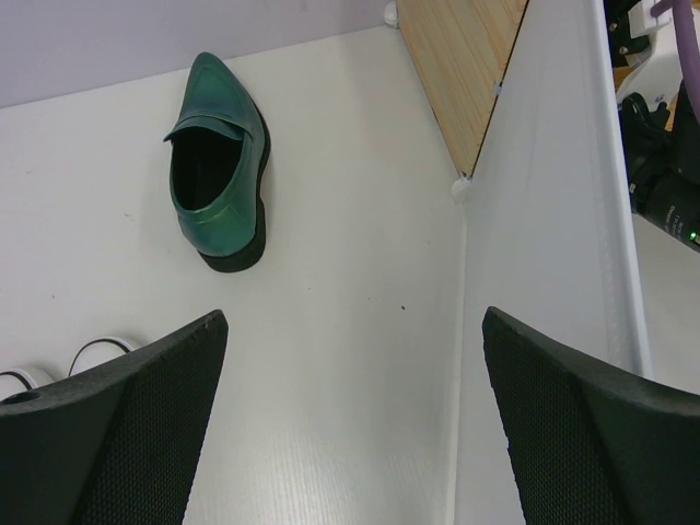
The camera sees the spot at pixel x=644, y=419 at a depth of 0.06 m.
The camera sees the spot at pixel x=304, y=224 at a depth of 0.50 m.
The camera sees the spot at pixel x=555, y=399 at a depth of 0.09 m.
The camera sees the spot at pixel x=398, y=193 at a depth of 0.51 m.
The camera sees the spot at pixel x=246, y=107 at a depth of 0.52 m.
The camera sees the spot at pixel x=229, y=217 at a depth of 0.42 m.
